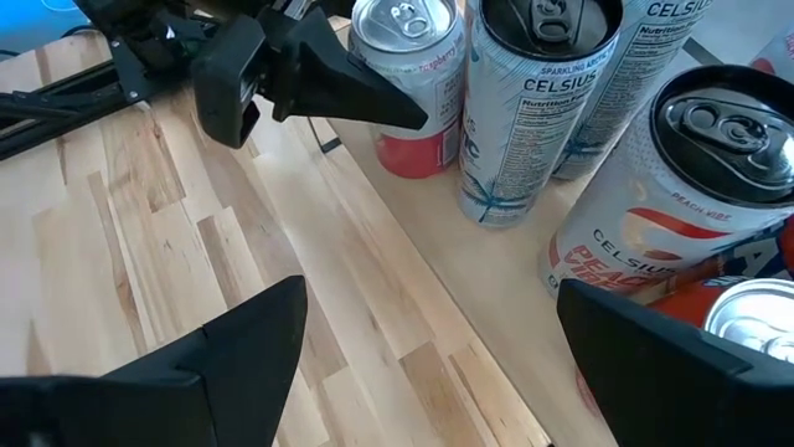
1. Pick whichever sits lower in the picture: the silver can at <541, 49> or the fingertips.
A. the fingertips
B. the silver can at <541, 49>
A
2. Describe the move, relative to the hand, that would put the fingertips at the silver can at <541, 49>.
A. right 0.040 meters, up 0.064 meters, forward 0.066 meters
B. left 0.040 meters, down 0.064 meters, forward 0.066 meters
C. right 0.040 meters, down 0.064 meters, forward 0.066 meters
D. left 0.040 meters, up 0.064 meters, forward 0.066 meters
A
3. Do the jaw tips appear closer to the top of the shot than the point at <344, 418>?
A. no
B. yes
B
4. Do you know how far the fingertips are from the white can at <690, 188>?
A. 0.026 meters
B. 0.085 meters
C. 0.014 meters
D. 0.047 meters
B
